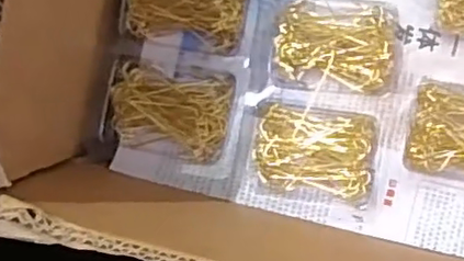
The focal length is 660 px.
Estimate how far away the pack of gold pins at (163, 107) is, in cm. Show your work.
Edges: (107, 101), (231, 120)
Physical span: about 7.6 cm
Span in pixels = sqrt((231 - 107)^2 + (120 - 101)^2) = 125 px
Depth = focal length * physical span / span in pixels = 660 * 7.6 / 125 = 40.1 cm
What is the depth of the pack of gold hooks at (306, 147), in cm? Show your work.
Edges: (250, 144), (375, 163)
Physical span: about 7.7 cm
Span in pixels = sqrt((375 - 250)^2 + (163 - 144)^2) = 126 px
Depth = focal length * physical span / span in pixels = 660 * 7.7 / 126 = 40.3 cm
